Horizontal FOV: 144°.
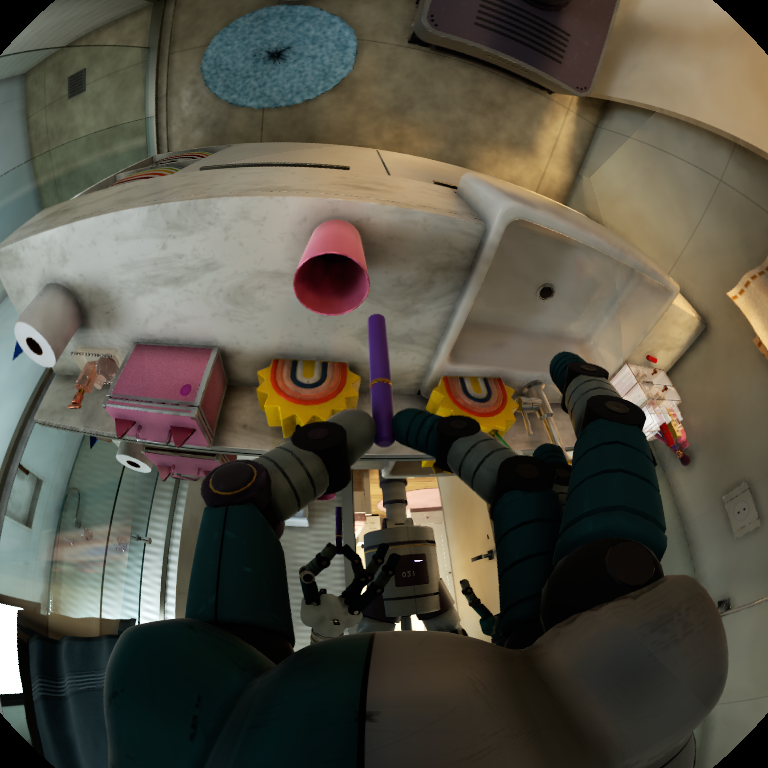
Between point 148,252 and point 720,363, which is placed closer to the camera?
point 148,252

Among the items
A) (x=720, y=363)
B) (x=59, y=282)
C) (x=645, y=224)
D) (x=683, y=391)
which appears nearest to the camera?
(x=59, y=282)

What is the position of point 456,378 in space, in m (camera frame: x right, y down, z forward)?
(0.126, -0.010, 0.519)

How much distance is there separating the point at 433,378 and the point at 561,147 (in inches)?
44.89

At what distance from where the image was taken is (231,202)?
271 mm

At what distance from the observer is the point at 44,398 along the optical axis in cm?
37.6

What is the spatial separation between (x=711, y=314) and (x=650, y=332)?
286 mm

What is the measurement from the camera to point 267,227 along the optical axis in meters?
0.30

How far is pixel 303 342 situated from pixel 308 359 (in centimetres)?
3.9

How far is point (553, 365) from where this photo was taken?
0.588ft

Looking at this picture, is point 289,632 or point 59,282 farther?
point 59,282

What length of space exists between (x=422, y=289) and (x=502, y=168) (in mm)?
950

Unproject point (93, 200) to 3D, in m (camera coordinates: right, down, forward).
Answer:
(-0.478, -0.302, 0.269)

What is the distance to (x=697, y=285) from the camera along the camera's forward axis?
485 mm

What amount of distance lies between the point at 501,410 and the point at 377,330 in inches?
12.94

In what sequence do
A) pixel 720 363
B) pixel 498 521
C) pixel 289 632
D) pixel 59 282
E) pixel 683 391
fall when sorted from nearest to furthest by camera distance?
pixel 289 632 < pixel 498 521 < pixel 59 282 < pixel 720 363 < pixel 683 391

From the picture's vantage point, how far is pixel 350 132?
78.7cm

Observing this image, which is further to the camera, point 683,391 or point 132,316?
point 683,391

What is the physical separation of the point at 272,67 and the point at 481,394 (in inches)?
45.55

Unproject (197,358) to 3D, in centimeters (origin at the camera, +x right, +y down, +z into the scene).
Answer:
(-29.1, -4.0, 41.4)

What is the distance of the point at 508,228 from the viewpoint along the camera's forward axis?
1.380ft

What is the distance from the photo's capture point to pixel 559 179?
91.2 centimetres

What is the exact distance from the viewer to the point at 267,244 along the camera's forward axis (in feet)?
1.05
